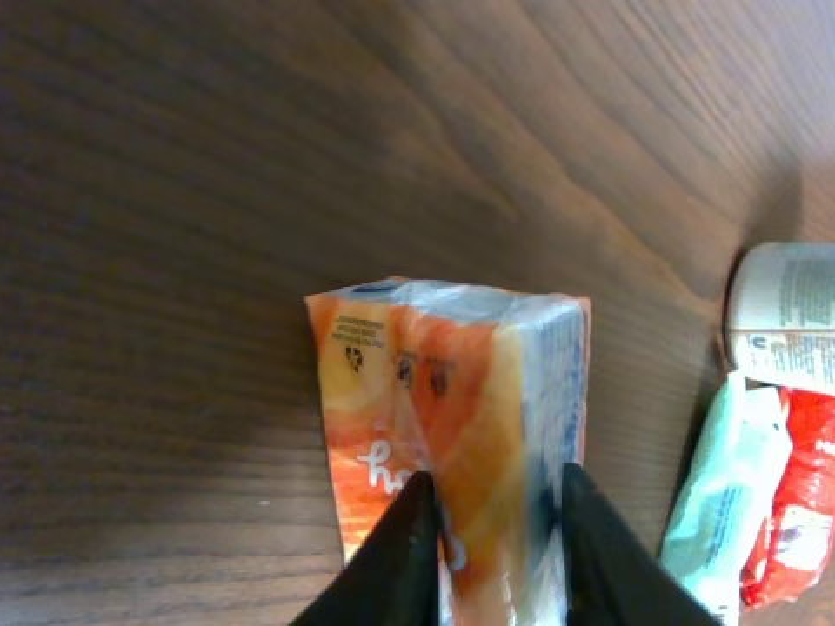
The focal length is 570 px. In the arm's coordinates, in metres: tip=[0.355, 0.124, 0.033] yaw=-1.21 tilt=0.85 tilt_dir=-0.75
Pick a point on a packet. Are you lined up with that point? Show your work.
Packet: at (454, 359)
Where the gripper would land, going straight down: (485, 517)
Error right in the picture ≈ -0.012 m
Error up in the picture ≈ 0.029 m
Picture right, in the arm's axes = (cos(yaw), sin(yaw)) = (cos(-1.21), sin(-1.21)) = (0.353, -0.936)
Picture up, in the arm's axes = (-sin(yaw), cos(yaw)) = (0.936, 0.353)
Move = error right × picture right + error up × picture up = -0.012 × (0.353, -0.936) + 0.029 × (0.936, 0.353) = (0.023, 0.021) m
Goal = tip + move = (0.355, 0.124) + (0.023, 0.021) = (0.378, 0.145) m
Distance to move = √(0.023² + 0.021²) = 0.031 m
Lined up (within 0.02 m)? 0.031 ≥ 0.02, so no
